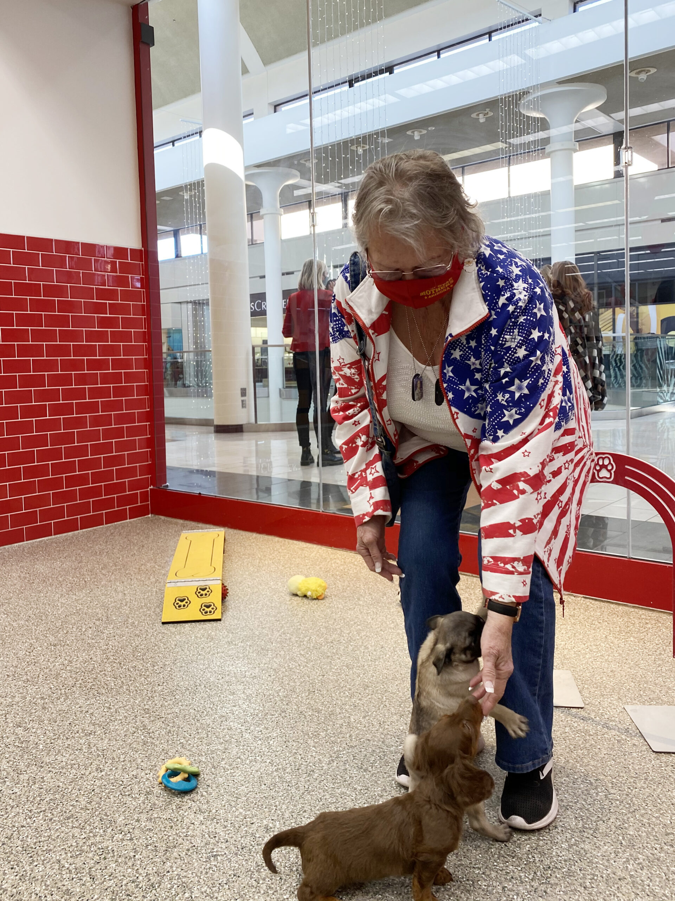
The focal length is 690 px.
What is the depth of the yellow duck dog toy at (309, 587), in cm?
289.5
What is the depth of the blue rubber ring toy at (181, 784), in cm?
158.9
